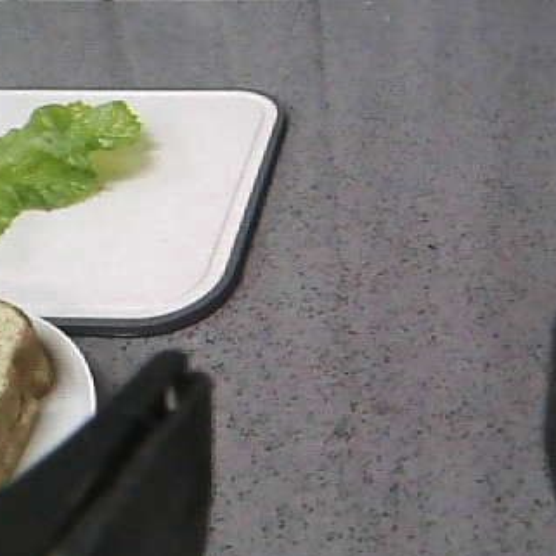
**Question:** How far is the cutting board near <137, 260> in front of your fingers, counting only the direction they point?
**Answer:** approximately 0.322 m

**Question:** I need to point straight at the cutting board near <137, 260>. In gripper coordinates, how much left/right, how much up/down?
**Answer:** left 0.125 m, down 0.138 m

